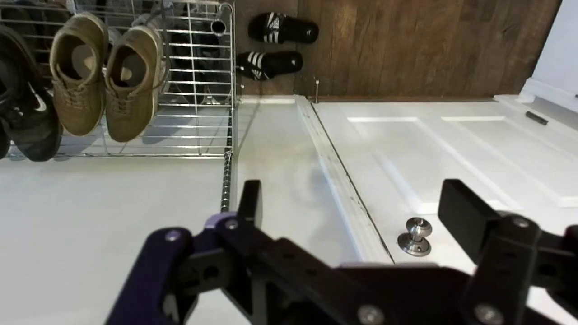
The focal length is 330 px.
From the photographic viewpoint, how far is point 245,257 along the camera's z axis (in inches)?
3.85

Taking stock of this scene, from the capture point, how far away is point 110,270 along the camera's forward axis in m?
0.604

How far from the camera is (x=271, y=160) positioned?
1003 mm

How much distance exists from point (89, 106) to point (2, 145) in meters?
0.237

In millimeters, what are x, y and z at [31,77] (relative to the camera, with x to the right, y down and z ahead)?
(-569, -190, 730)

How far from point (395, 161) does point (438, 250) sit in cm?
40.6

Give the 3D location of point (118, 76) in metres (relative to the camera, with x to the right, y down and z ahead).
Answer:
(-0.390, -0.198, 0.754)

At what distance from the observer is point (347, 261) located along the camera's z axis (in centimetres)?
64.3

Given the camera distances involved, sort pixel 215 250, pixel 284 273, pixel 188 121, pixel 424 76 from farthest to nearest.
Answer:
pixel 424 76, pixel 188 121, pixel 215 250, pixel 284 273

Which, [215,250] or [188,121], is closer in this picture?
[215,250]

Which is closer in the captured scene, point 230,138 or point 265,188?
point 265,188

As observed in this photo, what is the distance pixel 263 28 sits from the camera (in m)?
1.339

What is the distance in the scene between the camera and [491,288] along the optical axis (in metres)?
0.077

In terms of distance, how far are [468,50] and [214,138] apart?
1291 millimetres

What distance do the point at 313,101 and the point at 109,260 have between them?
3.705 feet

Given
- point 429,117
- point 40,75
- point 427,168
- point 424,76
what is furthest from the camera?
point 424,76

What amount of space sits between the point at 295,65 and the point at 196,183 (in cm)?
78.8

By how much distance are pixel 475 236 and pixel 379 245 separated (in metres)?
0.577

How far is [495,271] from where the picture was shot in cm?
8.6

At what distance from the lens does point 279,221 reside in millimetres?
744

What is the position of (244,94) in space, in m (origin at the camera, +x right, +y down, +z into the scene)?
(-0.212, -0.321, 1.537)

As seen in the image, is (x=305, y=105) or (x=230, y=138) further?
(x=305, y=105)

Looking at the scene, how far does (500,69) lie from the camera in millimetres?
1651
